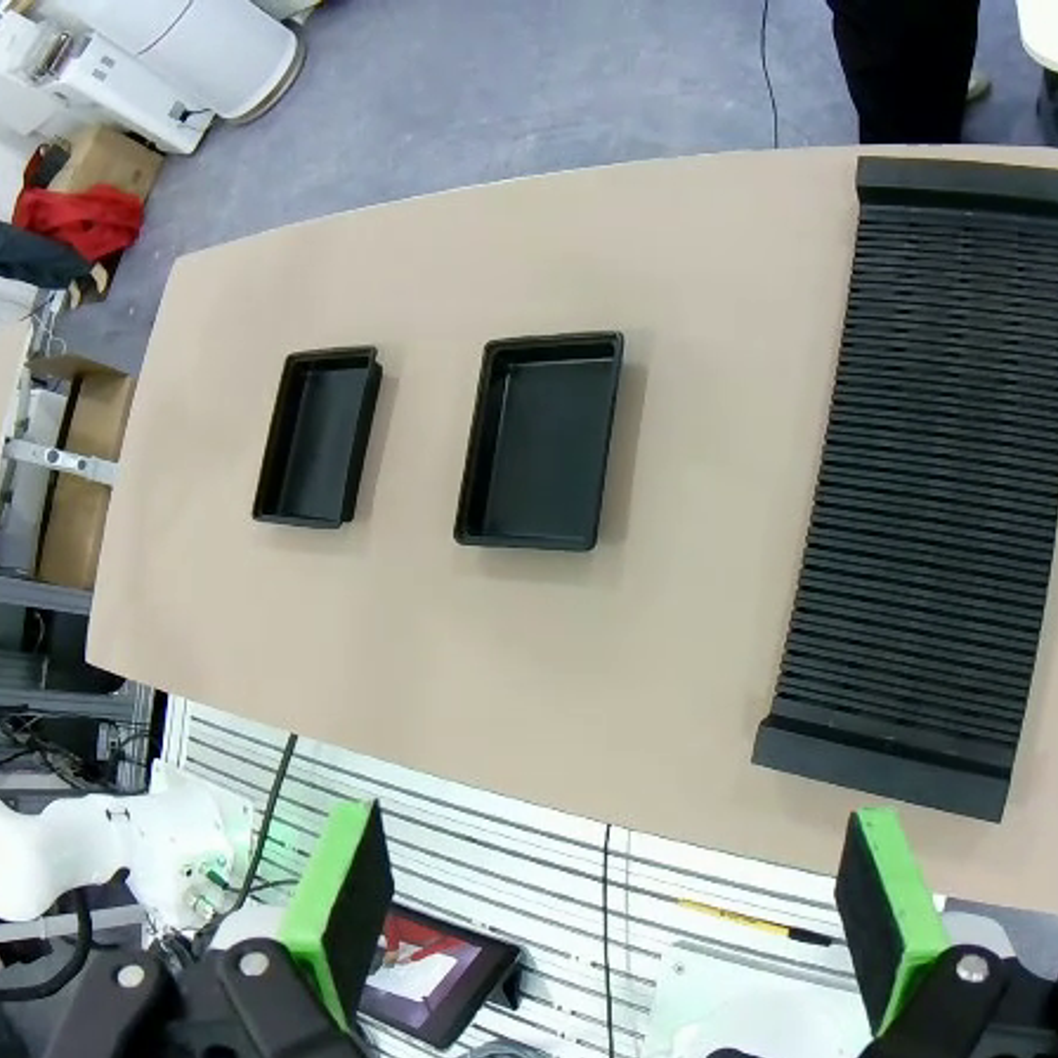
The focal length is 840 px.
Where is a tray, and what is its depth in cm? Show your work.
Pixel: (546, 395)
Endpoints: (524, 545), (554, 337)
Apparent size = √((554 - 524)² + (545 - 337)²) = 210 px
True size ≈ 18.7 cm
Distance from the camera = focal length · true size / apparent size = 840 · 18.7 / 210 = 74.8 cm
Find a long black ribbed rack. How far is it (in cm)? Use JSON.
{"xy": [903, 686], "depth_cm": 55.9}
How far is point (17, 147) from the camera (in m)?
2.653
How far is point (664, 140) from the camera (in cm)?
174.5
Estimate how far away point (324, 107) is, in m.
2.294
